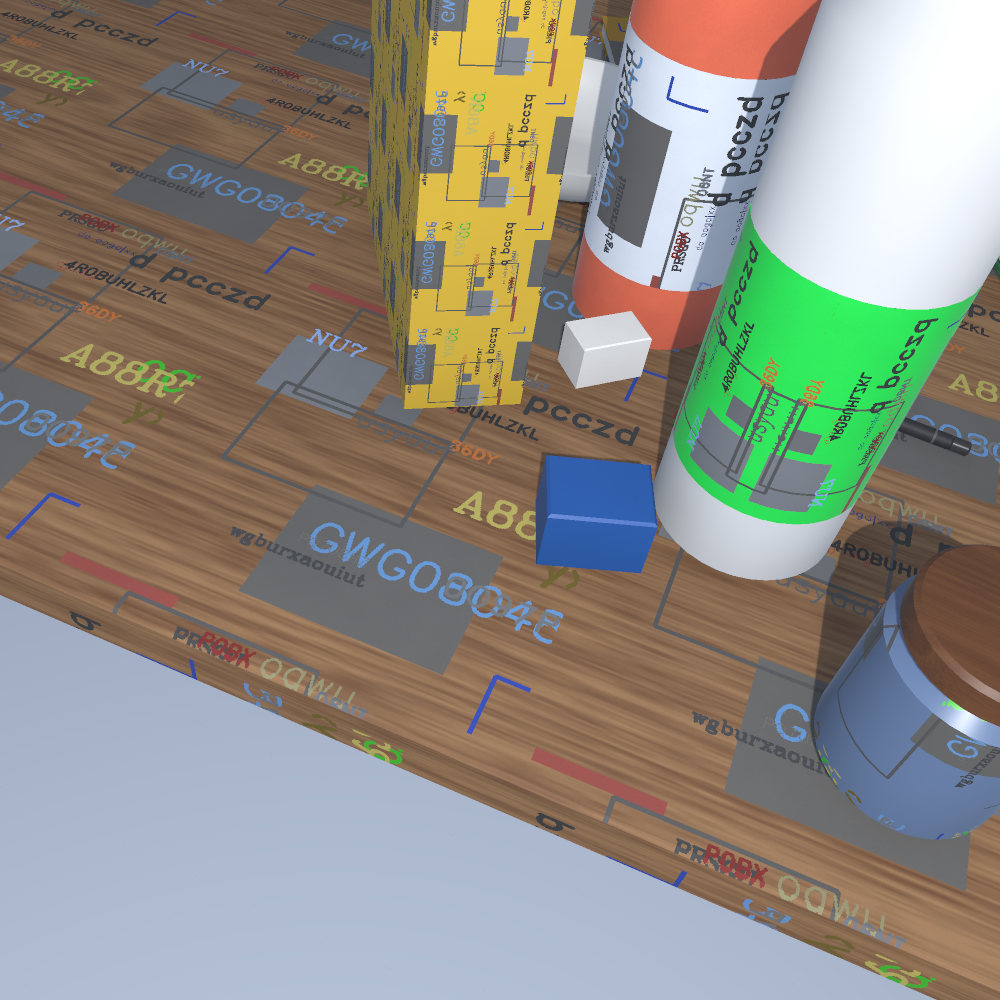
3D dist the point at (970, 866) to the block located at (603, 349) - 11.1 in
distance between the point at (676, 699) and the point at (162, 521) - 9.1 in
distance from camera to the point at (386, 277) - 21.5 in
